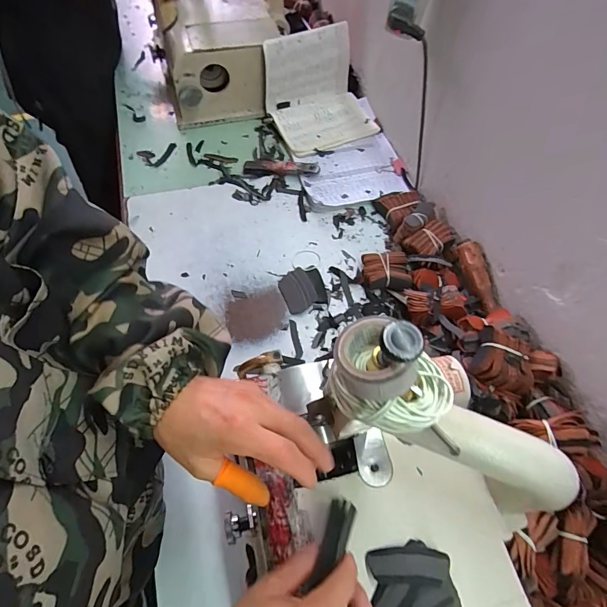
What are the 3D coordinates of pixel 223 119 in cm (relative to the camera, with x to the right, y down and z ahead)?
(-16.9, -39.0, 79.7)

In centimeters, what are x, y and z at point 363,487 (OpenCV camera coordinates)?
(5.9, 18.0, 36.8)

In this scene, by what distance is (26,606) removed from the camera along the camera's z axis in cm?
20.2

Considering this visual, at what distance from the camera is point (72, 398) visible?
0.957 feet

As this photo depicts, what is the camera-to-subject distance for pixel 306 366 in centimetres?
42.0

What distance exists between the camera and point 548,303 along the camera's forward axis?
0.48 metres

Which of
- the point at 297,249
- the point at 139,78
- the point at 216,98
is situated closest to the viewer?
the point at 297,249

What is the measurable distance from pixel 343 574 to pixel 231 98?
2.697ft

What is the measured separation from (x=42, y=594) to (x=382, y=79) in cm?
93.4

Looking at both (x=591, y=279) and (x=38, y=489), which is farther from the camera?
(x=591, y=279)

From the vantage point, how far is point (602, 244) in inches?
15.34

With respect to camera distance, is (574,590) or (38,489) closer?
(38,489)

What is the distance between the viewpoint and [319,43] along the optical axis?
73.7 cm

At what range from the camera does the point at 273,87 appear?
2.472ft

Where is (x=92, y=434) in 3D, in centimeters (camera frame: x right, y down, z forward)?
(-16.4, 10.2, 29.3)

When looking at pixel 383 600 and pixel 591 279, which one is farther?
pixel 591 279

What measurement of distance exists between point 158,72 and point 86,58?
177 millimetres

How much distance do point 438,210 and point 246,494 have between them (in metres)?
0.56

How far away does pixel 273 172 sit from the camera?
2.383 feet

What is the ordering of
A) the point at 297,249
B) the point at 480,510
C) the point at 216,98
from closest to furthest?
1. the point at 480,510
2. the point at 297,249
3. the point at 216,98

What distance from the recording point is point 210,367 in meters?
0.34

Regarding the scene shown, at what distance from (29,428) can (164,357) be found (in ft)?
0.30
